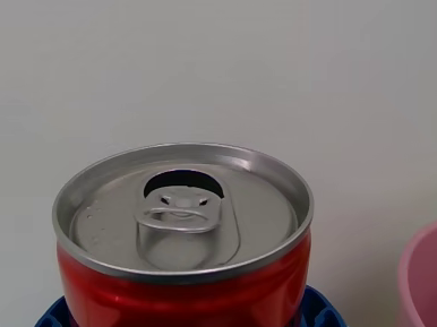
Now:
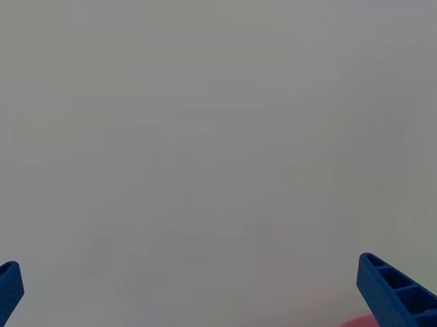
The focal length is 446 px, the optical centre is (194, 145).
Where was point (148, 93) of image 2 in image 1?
out of view
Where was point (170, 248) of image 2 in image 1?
[143, 113]
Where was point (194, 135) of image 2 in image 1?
out of view
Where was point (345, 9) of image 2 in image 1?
out of view
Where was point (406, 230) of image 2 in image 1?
out of view
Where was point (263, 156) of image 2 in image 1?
out of view
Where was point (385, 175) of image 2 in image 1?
out of view
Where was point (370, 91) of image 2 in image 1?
out of view
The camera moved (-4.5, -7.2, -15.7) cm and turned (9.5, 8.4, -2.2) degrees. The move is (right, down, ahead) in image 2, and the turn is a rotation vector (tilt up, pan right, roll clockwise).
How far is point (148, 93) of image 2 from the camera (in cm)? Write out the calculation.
In image 1: out of view, so can't triangulate
Depth by eye ≈ 40.1 cm
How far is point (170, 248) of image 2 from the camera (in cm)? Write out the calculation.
In image 1: (143, 113)
Lens distortion: small
With the camera's turn undone = (143, 113) rotated by (-9.5, -8.4, 2.2) degrees = (75, 184)
Shift in x = 75 - 170 = -95 px
Pixels from centre = 75 - 194 = -119 px
Depth = (focal length × move right - pixels from centre × move ahead) / shift = (446 × (-4.5) - (-119) × (-15.7)) / (-95) = (-2007 - 1868.3) / (-95) = -3875.3 / (-95) = 40.8 cm
